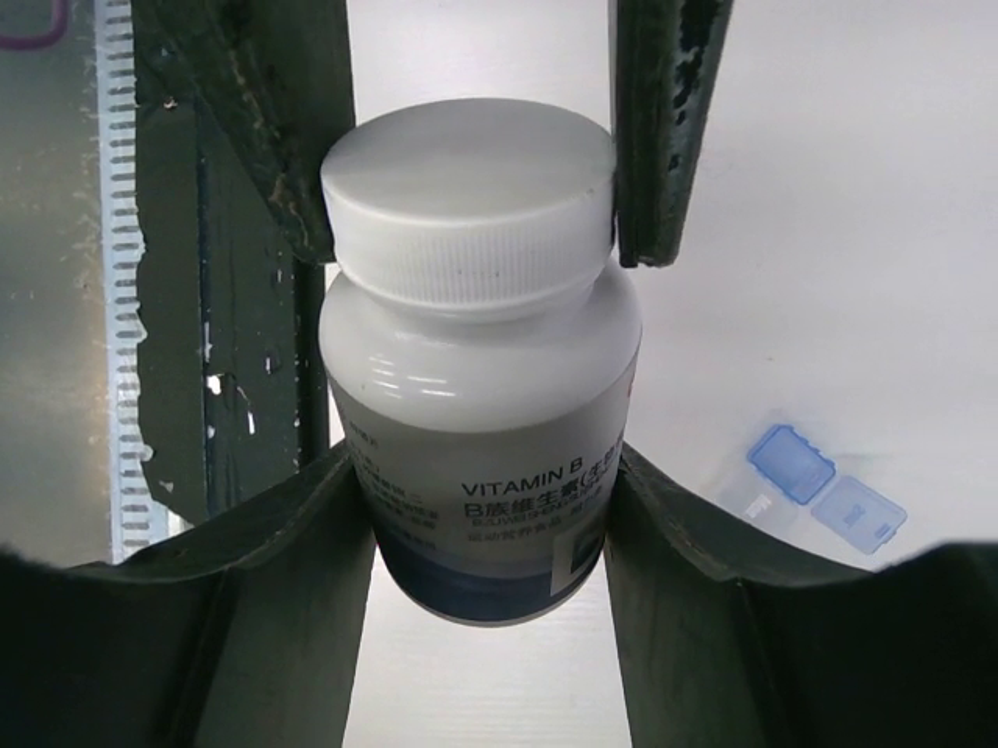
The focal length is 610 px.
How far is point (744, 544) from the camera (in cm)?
8.0
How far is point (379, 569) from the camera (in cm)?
36.5
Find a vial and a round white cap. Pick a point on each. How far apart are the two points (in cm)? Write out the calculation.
Vial: at (479, 328), depth ≈ 8.0 cm
Round white cap: at (470, 203), depth ≈ 7.2 cm
Gap in the image plane ≈ 1.4 cm
Depth gap = 8.0 - 7.2 = 0.8 cm
Straight-line distance = √(gap in the image plane² + depth gap²) = √(1.4² + 0.8²) = 1.6 cm
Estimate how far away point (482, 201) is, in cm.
7.2
